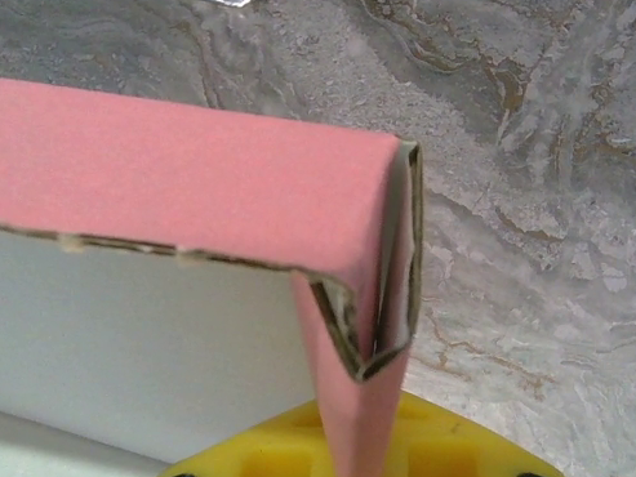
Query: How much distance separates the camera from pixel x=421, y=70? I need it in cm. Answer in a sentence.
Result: I'd estimate 29cm.
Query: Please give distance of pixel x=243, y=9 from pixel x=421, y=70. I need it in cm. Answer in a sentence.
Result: I get 12cm.
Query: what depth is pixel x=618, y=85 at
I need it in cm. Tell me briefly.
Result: Approximately 27cm.
